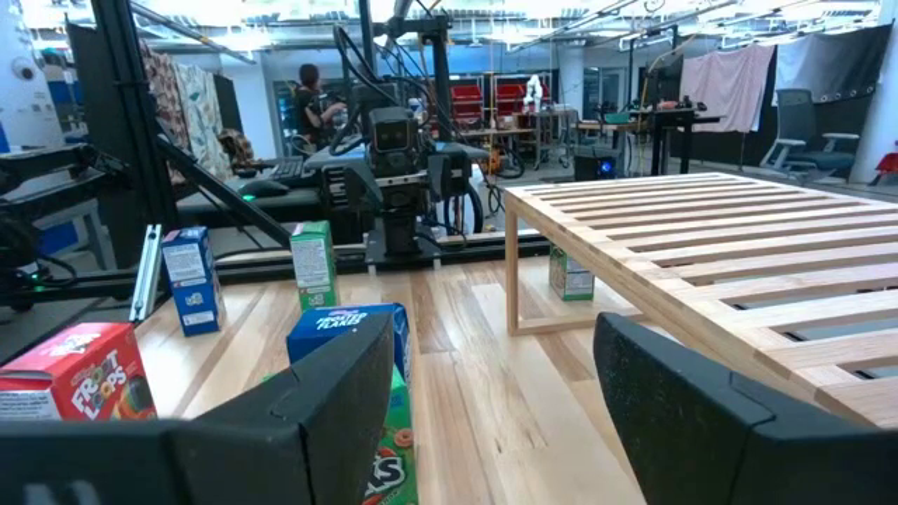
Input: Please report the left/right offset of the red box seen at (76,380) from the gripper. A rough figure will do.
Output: left 23 cm
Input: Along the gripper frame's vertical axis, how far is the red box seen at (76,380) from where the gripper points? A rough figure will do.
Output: down 11 cm
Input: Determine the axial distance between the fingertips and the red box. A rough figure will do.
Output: 13 cm
